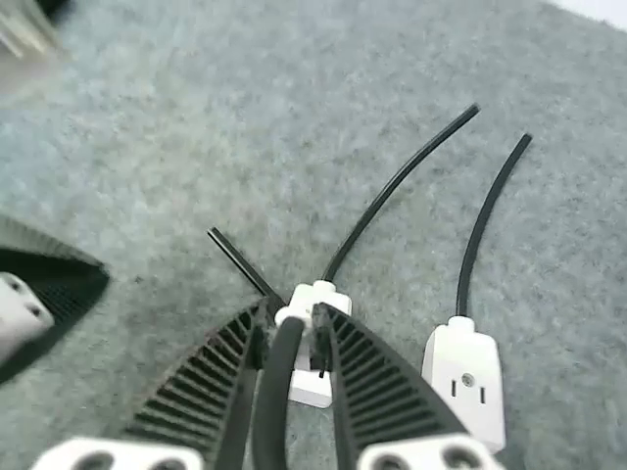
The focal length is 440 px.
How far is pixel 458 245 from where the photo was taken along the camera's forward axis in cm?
24.1

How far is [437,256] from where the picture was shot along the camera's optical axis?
0.238m

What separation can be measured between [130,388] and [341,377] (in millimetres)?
146

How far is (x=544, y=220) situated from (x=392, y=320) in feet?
0.349

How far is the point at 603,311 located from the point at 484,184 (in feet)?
0.298

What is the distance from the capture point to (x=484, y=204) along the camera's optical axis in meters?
0.253

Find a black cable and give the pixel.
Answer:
(483, 217)

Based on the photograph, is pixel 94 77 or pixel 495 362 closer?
pixel 495 362

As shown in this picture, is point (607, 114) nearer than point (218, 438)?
No

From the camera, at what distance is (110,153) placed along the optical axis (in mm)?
266

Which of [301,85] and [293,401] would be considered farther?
[301,85]

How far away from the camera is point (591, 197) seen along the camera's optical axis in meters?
0.256

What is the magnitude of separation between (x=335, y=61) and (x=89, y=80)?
164 millimetres

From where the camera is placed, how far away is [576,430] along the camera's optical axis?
0.651 feet

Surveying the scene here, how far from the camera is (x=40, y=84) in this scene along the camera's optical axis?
0.954ft

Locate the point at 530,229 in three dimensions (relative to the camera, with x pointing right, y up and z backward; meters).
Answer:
(0.115, 0.003, -0.246)

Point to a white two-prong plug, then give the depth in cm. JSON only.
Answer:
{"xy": [306, 298], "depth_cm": 19.2}

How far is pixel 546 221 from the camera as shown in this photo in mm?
248

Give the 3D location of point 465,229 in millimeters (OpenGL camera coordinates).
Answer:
(79, 3, -246)

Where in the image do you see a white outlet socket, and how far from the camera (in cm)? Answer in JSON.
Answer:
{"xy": [466, 377], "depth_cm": 19.1}
